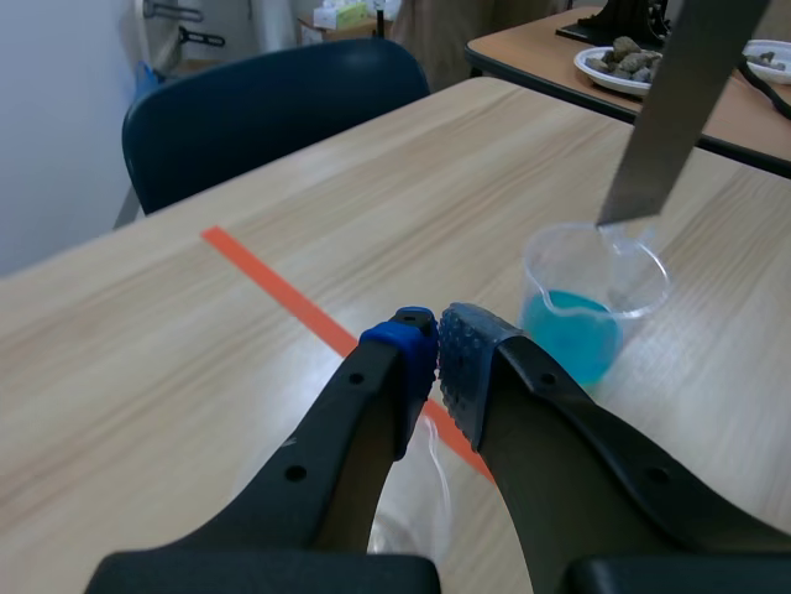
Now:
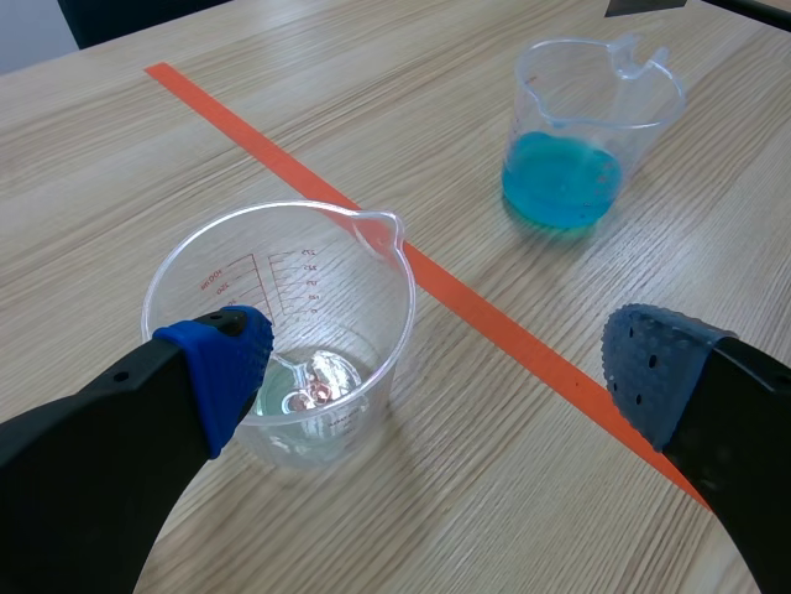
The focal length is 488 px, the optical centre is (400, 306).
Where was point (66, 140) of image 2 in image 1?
[136, 306]
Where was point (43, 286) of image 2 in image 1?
[119, 452]
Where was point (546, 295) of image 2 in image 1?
hidden
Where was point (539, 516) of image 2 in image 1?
out of view
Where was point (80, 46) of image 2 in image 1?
[146, 211]
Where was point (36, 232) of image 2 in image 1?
[112, 397]
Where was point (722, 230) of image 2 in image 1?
[719, 378]
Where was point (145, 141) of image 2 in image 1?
[202, 304]
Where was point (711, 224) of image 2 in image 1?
[708, 372]
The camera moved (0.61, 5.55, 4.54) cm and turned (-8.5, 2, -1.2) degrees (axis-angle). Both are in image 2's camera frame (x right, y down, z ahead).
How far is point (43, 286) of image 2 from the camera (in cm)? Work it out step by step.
Match in image 1: (119, 452)
Lens distortion: small
Without the rotation = (119, 452) rotated by (8.5, -2, 1.2) degrees = (103, 372)
Disparity in y = 372 - 286 = 86 px
Pixels from centre = 372 - 306 = 66 px
Depth = (focal length * move down - pixels from centre * move ahead) / disparity = (488 * 5.55 - 66 * 4.54) / 86 = (2708.4 - 299.64) / 86 = 2408.76 / 86 = 28.0 cm
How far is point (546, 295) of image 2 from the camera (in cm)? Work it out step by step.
Match in image 1: hidden, so can't triangulate
Depth by eye ~ 28.4 cm
